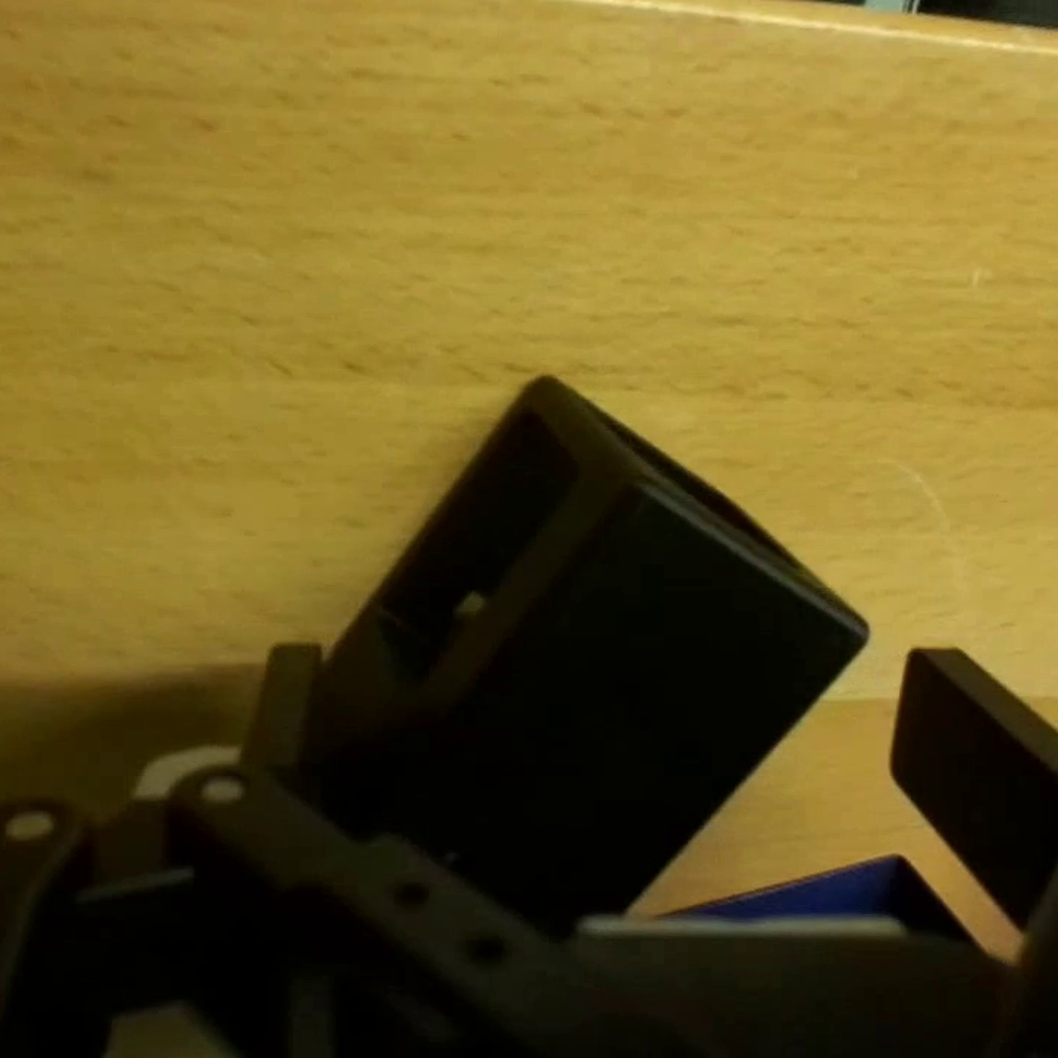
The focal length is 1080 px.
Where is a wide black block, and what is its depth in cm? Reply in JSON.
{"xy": [591, 648], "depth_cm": 14.3}
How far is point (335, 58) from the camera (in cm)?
14.3
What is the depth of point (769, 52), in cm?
15.3
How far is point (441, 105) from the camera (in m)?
0.148
